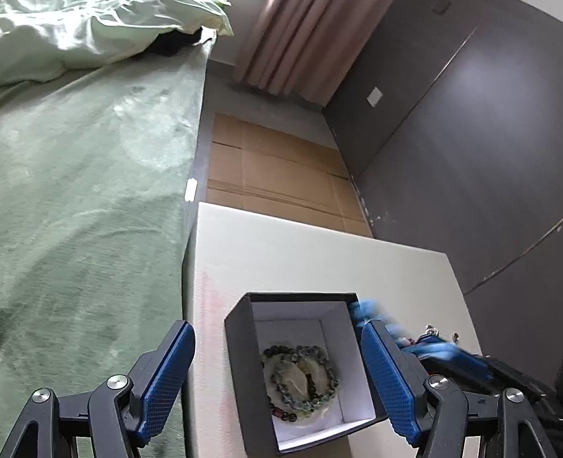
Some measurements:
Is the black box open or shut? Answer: Open
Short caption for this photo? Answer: Beaded jewelry beside a bed
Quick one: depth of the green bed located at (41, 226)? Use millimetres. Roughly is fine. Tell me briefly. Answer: Around 194 mm.
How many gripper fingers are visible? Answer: There are two gripper fingers visible.
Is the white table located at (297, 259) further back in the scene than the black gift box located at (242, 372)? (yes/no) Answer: yes
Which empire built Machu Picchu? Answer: The Inca Empire built Machu Picchu.
